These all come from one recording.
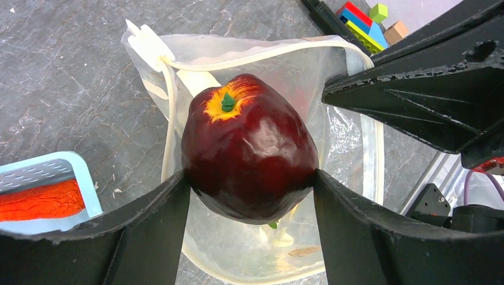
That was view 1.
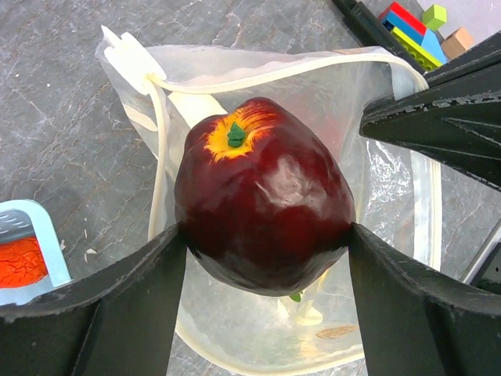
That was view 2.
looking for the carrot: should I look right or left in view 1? left
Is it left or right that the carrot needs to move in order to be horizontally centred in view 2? right
